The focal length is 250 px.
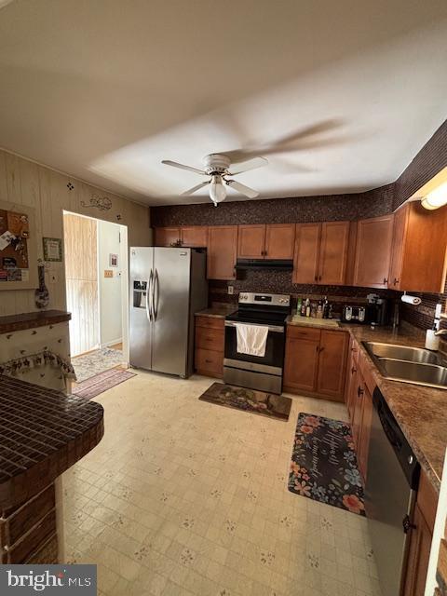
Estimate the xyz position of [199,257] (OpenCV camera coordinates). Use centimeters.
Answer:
(-33, -56, 344)

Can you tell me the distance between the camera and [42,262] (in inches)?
98.3

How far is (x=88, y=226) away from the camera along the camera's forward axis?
4215 mm

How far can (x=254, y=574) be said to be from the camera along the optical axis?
4.09 feet

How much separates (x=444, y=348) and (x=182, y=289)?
2619 millimetres

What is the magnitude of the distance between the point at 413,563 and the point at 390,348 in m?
1.44

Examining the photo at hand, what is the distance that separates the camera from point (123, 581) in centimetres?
119

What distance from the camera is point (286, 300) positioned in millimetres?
3375

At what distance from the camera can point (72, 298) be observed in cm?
403

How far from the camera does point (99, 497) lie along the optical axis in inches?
64.0

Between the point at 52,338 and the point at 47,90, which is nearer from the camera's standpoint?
the point at 47,90

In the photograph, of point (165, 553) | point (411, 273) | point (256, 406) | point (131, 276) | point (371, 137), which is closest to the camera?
point (165, 553)

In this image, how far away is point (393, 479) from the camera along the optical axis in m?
1.07

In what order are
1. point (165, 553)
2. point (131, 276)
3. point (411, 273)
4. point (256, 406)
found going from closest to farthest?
point (165, 553) < point (411, 273) < point (256, 406) < point (131, 276)

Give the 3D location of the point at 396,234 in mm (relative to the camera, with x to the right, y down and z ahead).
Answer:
(1653, -610, 2395)

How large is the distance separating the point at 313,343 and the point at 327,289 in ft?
2.79

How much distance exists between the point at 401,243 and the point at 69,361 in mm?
3124

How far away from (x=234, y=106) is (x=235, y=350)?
2491 millimetres

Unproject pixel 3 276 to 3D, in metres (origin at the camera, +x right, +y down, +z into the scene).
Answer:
(-1.88, -0.19, 2.14)

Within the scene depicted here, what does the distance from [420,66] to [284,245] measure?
218cm

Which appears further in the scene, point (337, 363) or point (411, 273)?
point (337, 363)

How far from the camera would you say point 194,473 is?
1.84m

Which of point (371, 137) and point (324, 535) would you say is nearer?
point (324, 535)
